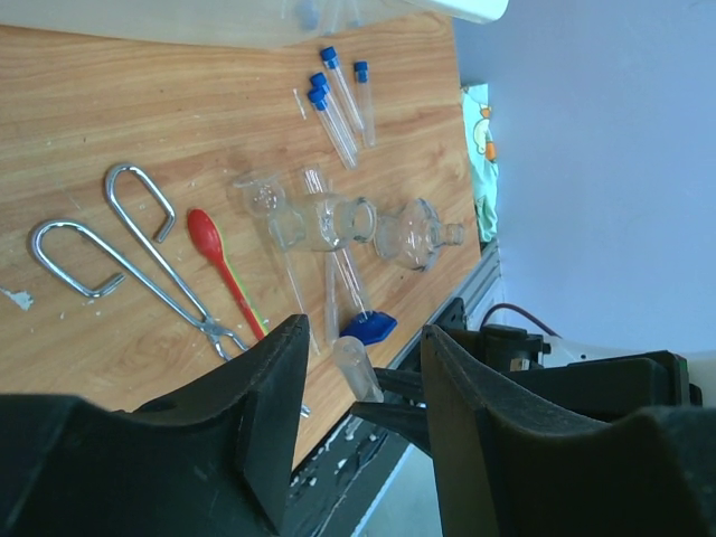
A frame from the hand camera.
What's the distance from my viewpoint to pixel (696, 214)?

Close to 65.2 cm.

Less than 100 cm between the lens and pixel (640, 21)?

Yes

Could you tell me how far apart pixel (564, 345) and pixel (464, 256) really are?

Approximately 23.7 cm.

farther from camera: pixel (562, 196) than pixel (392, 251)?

Yes

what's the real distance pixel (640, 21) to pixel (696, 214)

Best guess: 29.0 cm.

